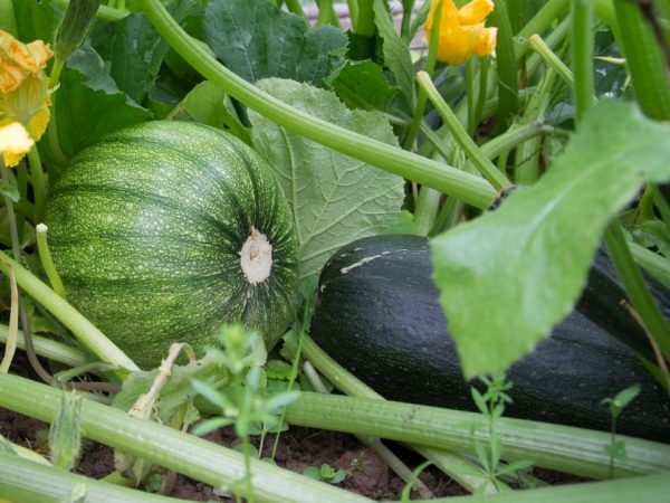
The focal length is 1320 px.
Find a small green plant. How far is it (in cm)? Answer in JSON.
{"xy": [495, 444], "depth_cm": 82.5}
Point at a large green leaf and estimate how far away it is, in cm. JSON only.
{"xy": [327, 174], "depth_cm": 114.2}
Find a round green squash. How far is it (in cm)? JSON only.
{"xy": [172, 237], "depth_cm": 101.2}
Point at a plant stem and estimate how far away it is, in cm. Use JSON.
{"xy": [367, 392], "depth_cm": 101.5}
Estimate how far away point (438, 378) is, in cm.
100.3
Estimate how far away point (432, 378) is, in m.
1.00
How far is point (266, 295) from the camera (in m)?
1.07
